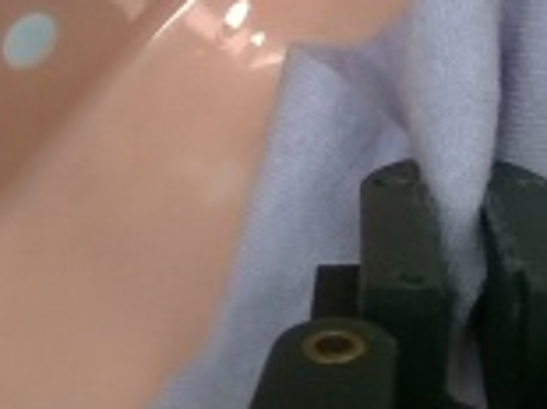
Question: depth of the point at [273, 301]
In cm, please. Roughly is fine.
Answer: Looks like 10 centimetres.

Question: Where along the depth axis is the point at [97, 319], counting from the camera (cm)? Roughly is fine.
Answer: The camera is 13 centimetres from the point at [97, 319].

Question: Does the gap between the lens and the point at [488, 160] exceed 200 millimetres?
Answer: No

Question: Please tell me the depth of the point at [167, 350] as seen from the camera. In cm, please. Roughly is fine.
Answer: Close to 12 centimetres.

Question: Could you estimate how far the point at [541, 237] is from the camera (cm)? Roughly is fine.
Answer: Approximately 8 centimetres.

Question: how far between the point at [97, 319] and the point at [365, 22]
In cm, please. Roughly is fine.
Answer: Looks like 6 centimetres.

